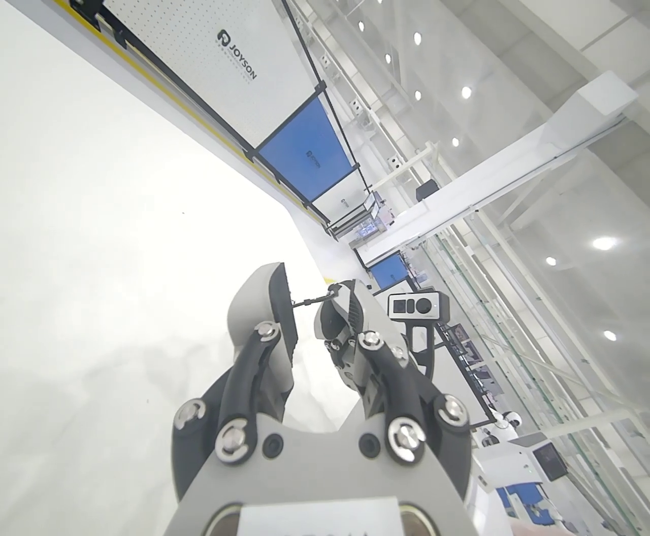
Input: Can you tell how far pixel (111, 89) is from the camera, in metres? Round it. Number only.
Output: 0.30
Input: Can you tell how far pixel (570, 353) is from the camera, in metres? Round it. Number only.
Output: 3.78
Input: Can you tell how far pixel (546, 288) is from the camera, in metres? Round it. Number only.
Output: 4.07
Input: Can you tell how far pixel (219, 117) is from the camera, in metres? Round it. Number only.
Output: 1.85
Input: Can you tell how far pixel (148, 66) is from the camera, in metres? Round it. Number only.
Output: 1.52
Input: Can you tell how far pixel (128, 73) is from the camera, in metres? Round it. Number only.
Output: 1.37
